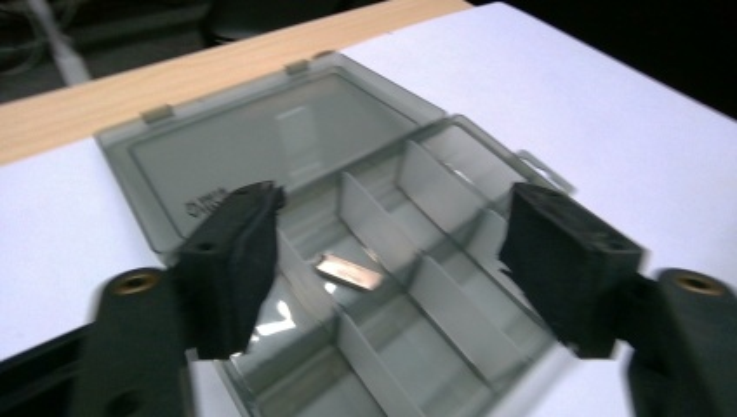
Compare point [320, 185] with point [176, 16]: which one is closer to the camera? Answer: point [320, 185]
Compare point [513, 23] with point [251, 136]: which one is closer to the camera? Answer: point [251, 136]
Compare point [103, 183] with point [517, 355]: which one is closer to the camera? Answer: point [517, 355]
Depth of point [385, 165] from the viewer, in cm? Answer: 23.9
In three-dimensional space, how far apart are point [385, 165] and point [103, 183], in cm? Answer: 17.6
